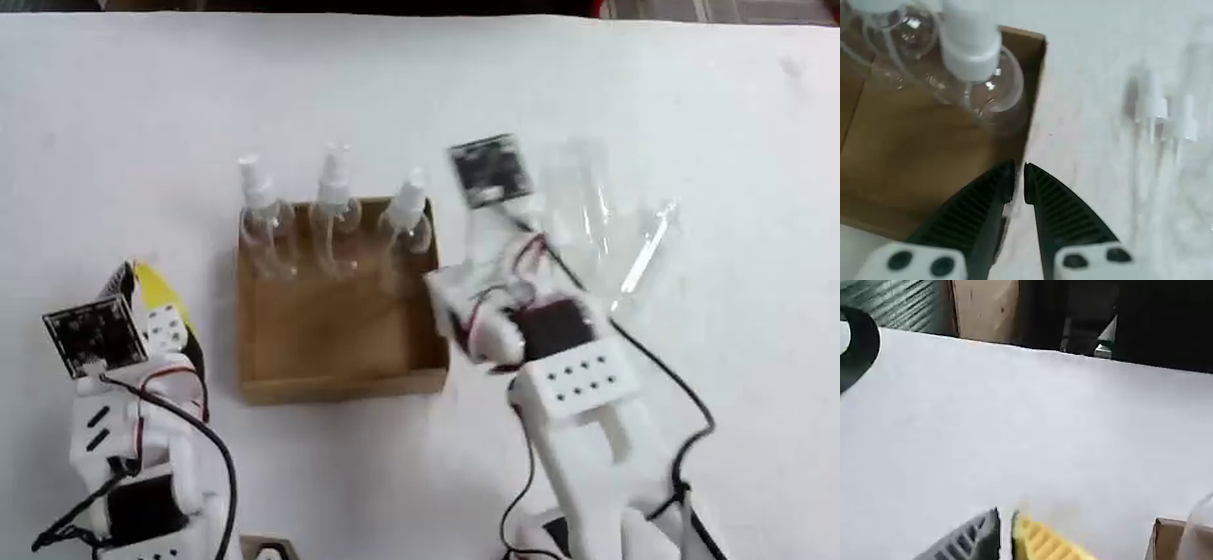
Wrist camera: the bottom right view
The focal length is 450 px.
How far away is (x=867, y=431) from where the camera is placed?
1.061 feet

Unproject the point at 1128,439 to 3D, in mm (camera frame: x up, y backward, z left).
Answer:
(-15, -340, -78)

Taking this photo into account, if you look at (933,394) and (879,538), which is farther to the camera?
(933,394)

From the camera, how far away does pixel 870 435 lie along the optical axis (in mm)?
320

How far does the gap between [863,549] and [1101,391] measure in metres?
0.225

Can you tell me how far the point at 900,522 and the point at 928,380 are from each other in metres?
0.147

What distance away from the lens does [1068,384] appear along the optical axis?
1.275 ft

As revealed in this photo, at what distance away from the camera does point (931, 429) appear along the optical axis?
0.333m

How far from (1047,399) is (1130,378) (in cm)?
8.5

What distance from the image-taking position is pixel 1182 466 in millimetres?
322

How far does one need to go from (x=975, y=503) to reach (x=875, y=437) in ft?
0.306

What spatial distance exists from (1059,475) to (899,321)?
2.219 ft

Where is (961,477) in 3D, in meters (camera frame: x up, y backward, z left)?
(-0.039, -0.298, 0.043)

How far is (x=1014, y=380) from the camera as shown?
38.5 cm

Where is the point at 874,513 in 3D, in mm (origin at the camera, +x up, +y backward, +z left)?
(-57, -270, 92)

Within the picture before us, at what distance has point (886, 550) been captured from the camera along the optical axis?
0.831 feet

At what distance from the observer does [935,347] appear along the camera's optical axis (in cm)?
41.6

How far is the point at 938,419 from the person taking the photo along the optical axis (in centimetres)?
34.3

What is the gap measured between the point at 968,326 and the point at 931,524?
90.8 centimetres
